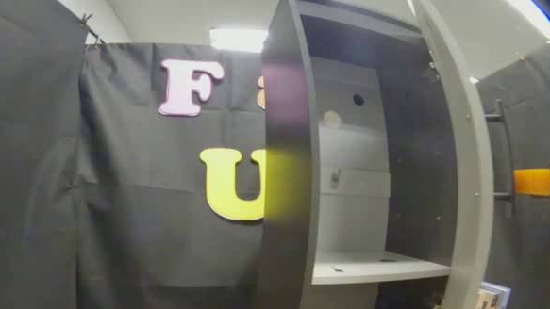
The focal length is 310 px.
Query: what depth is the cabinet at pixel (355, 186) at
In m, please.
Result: It's roughly 0.243m from the lens.
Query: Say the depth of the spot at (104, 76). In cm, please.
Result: 34.2cm, roughly.
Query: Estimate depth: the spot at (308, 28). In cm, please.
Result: That's 21.7cm.
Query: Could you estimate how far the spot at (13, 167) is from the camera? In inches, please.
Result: I'd estimate 7.2in.
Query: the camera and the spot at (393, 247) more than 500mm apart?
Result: no
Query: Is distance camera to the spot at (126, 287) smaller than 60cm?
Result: yes
